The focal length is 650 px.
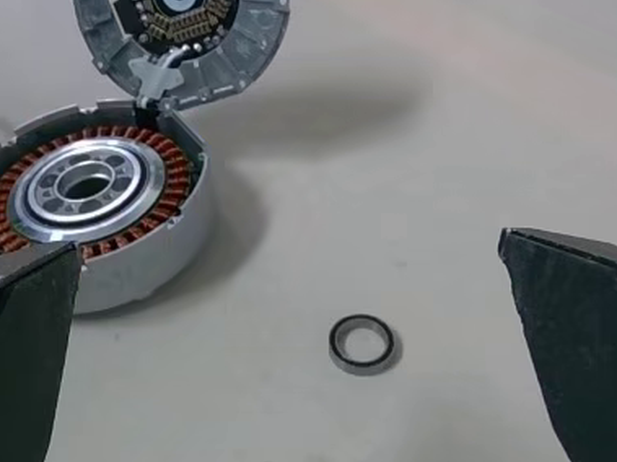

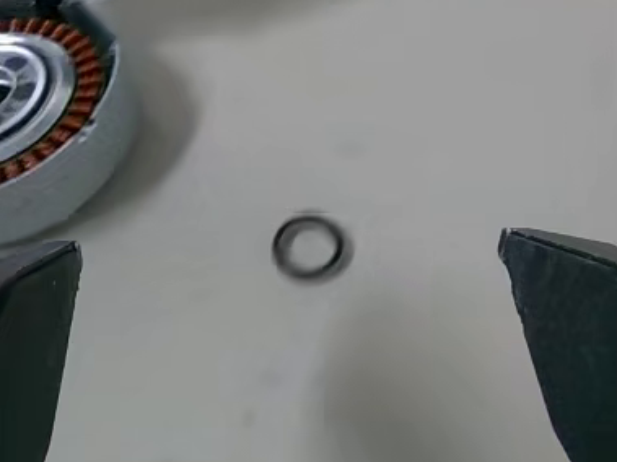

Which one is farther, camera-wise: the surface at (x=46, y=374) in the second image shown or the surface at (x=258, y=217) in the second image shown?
the surface at (x=258, y=217) in the second image shown

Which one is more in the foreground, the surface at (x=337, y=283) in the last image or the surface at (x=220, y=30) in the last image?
the surface at (x=337, y=283) in the last image

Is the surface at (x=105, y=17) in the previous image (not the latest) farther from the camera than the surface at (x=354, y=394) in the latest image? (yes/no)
yes

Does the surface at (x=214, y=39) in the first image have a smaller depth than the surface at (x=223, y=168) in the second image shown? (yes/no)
no

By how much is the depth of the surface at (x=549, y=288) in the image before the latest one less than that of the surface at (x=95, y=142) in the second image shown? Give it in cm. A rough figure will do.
7 centimeters

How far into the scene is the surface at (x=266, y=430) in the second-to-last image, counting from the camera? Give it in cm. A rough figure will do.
approximately 18 centimeters

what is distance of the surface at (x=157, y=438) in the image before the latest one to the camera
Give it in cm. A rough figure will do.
approximately 17 centimeters

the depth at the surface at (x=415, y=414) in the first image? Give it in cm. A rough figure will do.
approximately 18 centimeters

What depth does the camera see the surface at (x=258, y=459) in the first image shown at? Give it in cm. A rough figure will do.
approximately 17 centimeters

